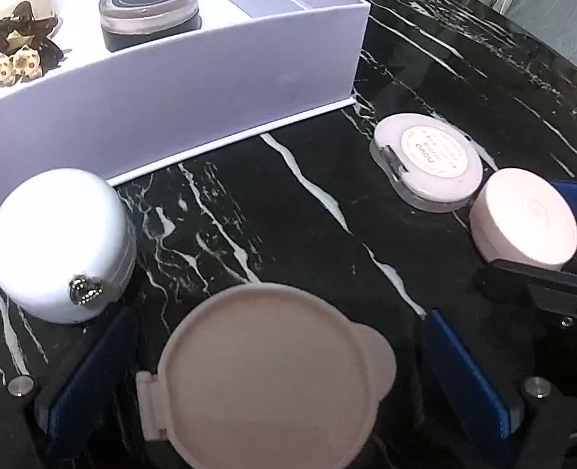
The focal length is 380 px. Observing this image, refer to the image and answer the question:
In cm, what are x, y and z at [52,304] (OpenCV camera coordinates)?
(-6.5, 2.1, 9.0)

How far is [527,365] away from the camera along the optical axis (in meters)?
0.12

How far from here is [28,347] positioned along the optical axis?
0.11 meters

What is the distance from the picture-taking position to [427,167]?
158mm

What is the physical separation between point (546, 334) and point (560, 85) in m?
0.25

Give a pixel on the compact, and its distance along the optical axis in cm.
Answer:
(269,389), 9.4 cm

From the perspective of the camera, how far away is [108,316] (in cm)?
10.0

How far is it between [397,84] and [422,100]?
0.062ft

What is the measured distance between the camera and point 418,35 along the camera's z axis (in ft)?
0.85

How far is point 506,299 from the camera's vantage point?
0.420 feet

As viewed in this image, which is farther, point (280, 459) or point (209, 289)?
point (209, 289)

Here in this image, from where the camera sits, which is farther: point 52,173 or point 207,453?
point 52,173

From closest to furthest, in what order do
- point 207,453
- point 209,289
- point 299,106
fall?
1. point 207,453
2. point 209,289
3. point 299,106

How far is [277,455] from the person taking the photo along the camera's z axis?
8.3 centimetres

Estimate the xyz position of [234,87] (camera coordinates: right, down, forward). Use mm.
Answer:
(-22, -60, 147)

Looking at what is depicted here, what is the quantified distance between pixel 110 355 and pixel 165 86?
0.10m

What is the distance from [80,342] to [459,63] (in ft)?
0.93

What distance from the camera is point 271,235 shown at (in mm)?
144
